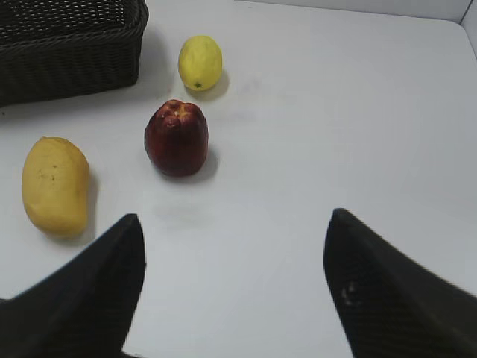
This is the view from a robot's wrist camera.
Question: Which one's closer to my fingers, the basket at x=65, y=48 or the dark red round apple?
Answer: dark red round apple

